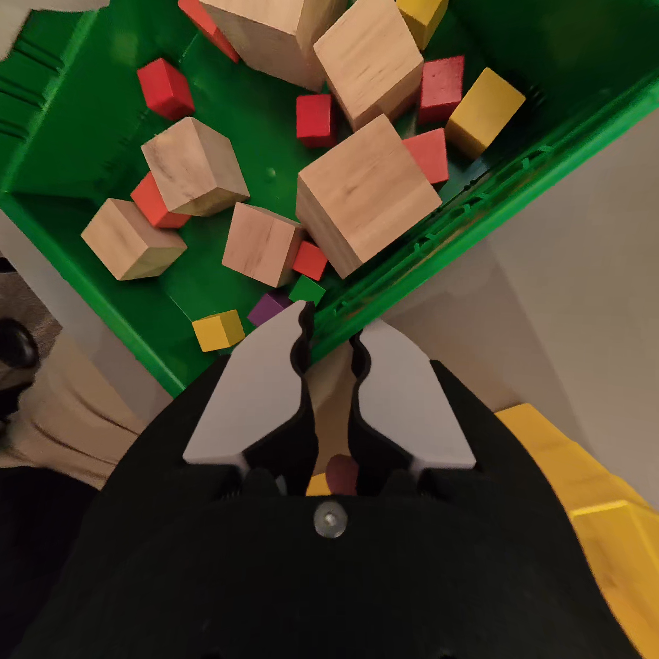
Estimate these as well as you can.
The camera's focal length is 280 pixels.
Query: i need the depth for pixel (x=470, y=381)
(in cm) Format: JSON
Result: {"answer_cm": 20.5}
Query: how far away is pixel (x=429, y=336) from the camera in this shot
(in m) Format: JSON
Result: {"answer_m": 0.202}
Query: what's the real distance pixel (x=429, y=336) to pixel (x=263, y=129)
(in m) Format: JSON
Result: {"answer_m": 0.182}
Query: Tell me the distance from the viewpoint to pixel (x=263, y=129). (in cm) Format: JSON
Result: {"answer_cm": 18.2}
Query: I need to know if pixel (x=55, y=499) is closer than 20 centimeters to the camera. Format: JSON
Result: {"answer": false}
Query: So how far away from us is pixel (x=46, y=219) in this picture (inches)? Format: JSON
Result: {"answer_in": 7.2}
